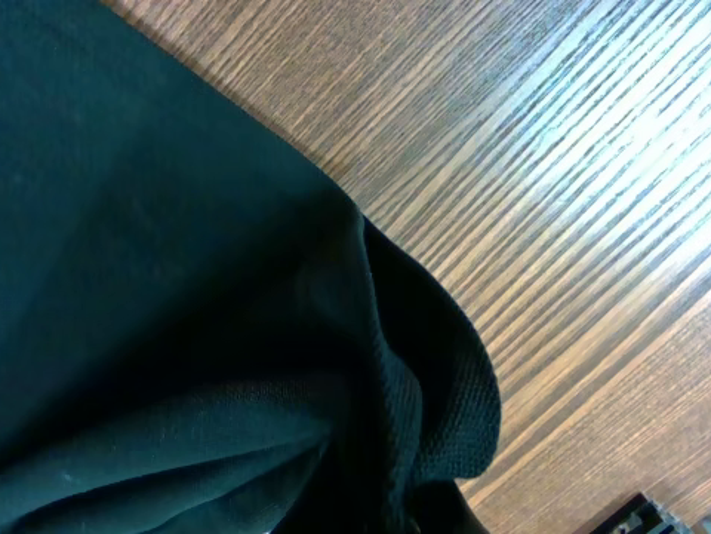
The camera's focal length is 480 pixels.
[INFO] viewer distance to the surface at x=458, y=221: 0.19 m
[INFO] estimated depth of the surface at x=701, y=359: 0.24 m
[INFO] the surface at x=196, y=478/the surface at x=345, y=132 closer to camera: the surface at x=345, y=132
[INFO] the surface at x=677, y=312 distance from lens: 0.22 m
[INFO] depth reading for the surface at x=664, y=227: 0.20 m
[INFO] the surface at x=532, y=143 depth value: 0.18 m
